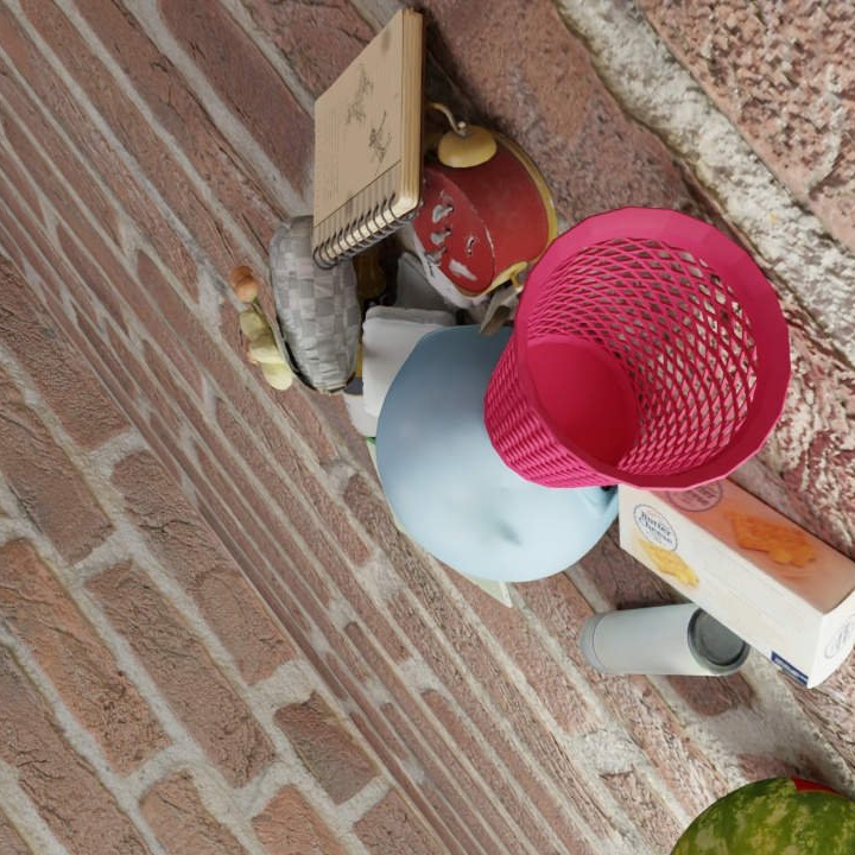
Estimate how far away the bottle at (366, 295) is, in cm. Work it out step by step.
Opposite edges: (358, 254), (360, 377)
Real size parallel to the image plane ≈ 13.2 cm
Size in the image = √((360 − 358)² + (377 − 254)²) = 123 px
Focal length ≈ 1090 px
Distance = focal length × real size / size in the image = 1090 × 13.2 / 123 = 117.0 cm
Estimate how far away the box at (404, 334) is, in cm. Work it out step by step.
Opposite edges: (453, 312), (368, 413)
Real size parallel to the image plane ≈ 14.0 cm
Size in the image = √((453 − 368)² + (413 − 312)²) = 132 px
Distance = focal length × real size / size in the image = 1090 × 14.0 / 132 = 115.6 cm
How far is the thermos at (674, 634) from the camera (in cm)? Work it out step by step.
Opposite edges: (579, 643), (747, 644)
Real size parallel to the image plane ≈ 16.4 cm
Size in the image = √((747 − 579)² + (644 − 643)²) = 168 px
Distance = focal length × real size / size in the image = 1090 × 16.4 / 168 = 106.4 cm
